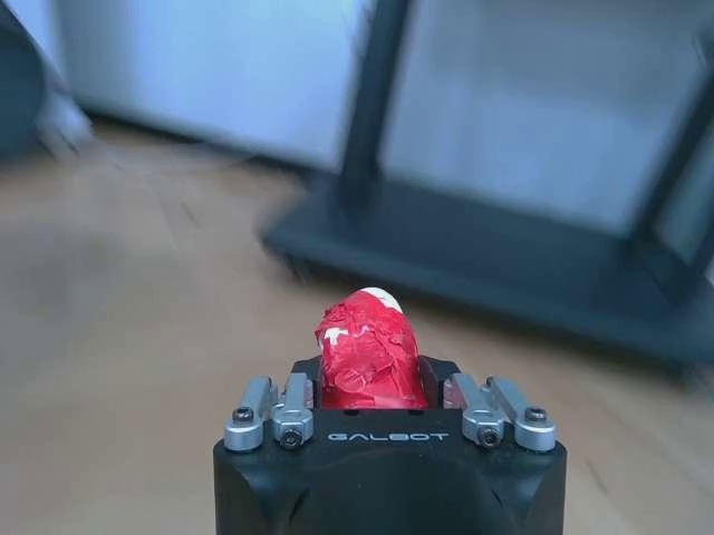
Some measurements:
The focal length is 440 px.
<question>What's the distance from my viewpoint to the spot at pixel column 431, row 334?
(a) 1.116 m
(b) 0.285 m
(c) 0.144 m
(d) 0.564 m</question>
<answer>d</answer>
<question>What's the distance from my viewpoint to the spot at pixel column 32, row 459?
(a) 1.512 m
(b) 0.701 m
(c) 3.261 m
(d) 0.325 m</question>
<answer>d</answer>
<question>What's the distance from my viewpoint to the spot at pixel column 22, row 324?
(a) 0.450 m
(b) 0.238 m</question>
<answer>a</answer>
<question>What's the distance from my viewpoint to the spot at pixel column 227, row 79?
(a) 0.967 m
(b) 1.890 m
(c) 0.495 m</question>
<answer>a</answer>
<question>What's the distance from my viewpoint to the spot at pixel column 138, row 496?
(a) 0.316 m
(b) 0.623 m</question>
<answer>a</answer>
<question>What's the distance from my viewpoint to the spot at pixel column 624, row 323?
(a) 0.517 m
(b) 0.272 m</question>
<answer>a</answer>
